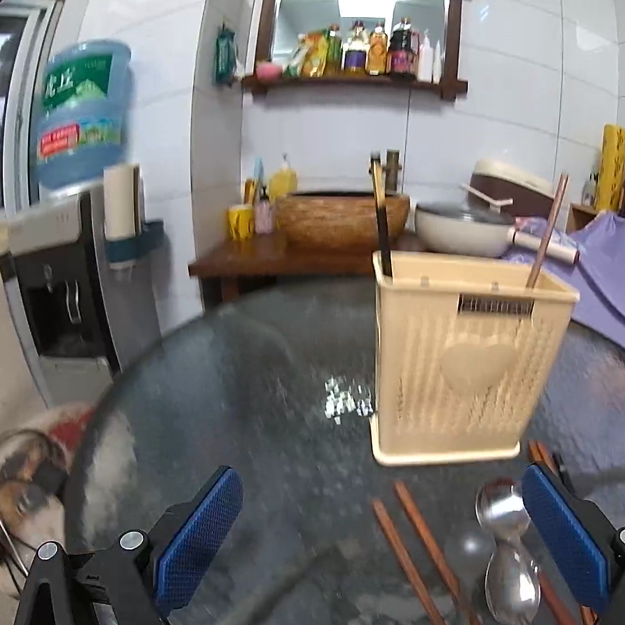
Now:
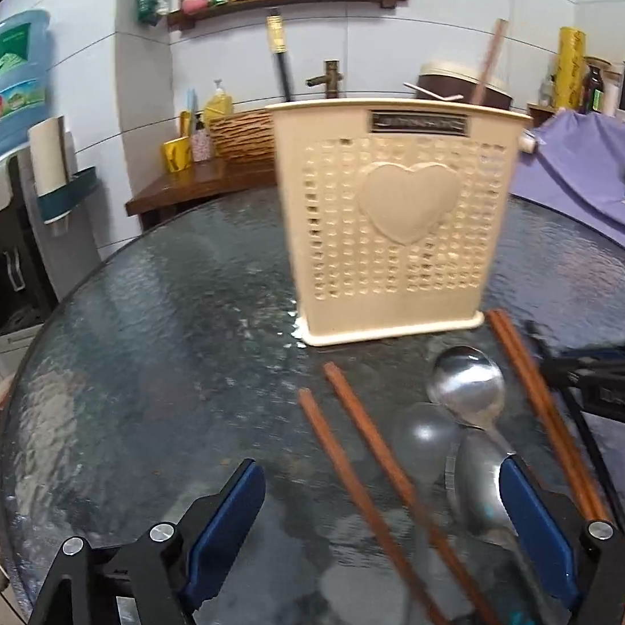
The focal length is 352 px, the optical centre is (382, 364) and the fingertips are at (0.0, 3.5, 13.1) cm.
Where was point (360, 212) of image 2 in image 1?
[439, 373]
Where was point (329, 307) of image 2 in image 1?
[403, 438]
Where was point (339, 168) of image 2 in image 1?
[429, 340]
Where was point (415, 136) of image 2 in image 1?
[491, 317]
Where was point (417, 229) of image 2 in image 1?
[480, 386]
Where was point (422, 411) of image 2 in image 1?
[470, 528]
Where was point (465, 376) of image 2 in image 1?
[503, 505]
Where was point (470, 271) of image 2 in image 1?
[516, 413]
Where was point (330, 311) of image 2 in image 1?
[403, 441]
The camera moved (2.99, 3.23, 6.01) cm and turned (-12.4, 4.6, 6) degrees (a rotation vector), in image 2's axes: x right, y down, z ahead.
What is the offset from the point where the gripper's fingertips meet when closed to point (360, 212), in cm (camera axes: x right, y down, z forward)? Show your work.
In image 1: (439, 373)
Lens distortion: too large to triangulate
Depth ≈ 17.6 cm
Right of the camera ≈ -1.2 cm
Down from the camera ≈ -8.2 cm
From the fingertips = (right, down, depth) - fingertips = (-1.2, -8.2, 17.6) - (0.0, 3.5, 13.1) = (-1.2, -11.7, 4.5) cm
Would closing now pinch that exact spot? no
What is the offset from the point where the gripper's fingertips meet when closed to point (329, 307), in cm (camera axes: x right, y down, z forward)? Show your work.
In image 1: (403, 438)
Lens distortion: small
Corrected for the turn = (403, 438) rotated by (12.4, -4.6, -6) degrees = (378, 360)
Shift in y = 360 - 307 = 53 px
Pixels from centre = 360 - 364 = -4 px
Depth = (focal length × move down - pixels from centre × move ahead) / shift = (352 × 3.23 - (-4) × 6.01) / 53 = (1136.96 - (-24.04)) / 53 = 1161 / 53 = 21.9 cm
Right of the camera = (x - centre x) × depth / focal length = (329 - 382) × 21.9 / 352 = -3.3 cm
Down from the camera = (y - centre y) × depth / focal length = (307 - 364) × 21.9 / 352 = -3.5 cm
From the fingertips = (right, down, depth) - fingertips = (-3.3, -3.5, 21.9) - (0.0, 3.5, 13.1) = (-3.3, -7.0, 8.8) cm
Would closing now pinch that exact spot? no
